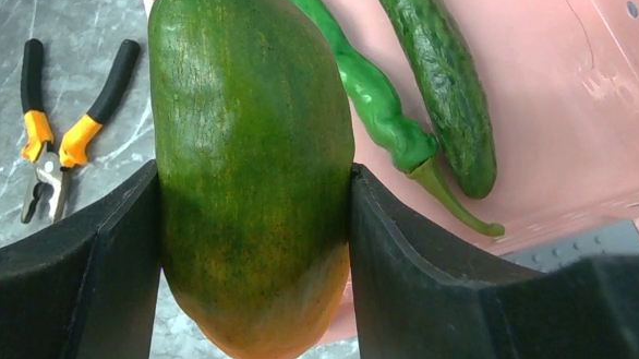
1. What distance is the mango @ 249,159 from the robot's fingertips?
approximately 0.036 metres
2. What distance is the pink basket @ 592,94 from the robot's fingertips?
approximately 0.177 metres
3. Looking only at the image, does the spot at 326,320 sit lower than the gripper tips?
yes
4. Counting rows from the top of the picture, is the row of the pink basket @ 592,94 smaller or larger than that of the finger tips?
smaller
